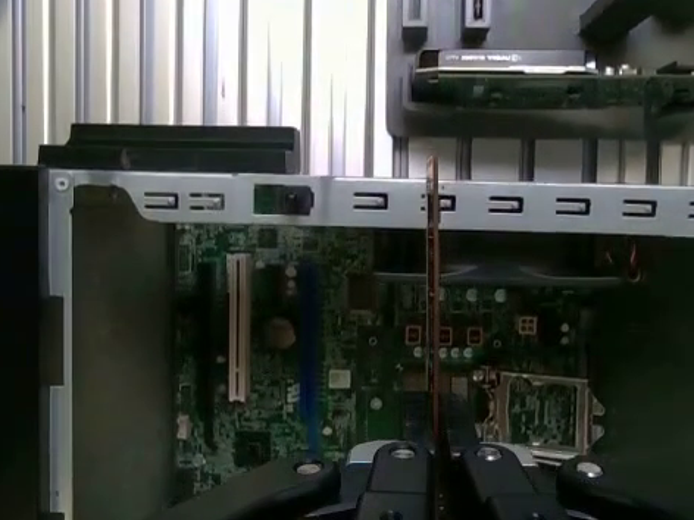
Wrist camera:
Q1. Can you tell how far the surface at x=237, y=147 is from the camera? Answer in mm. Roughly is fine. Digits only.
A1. 222

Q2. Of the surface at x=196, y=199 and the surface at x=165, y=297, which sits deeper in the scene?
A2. surface at x=165, y=297

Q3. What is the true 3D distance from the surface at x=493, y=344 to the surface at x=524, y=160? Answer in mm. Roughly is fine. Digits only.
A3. 115

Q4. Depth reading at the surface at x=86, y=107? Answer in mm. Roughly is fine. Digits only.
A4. 367

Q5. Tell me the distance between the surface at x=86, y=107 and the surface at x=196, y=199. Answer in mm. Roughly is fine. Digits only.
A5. 218

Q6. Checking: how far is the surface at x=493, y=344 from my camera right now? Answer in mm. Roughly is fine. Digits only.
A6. 349

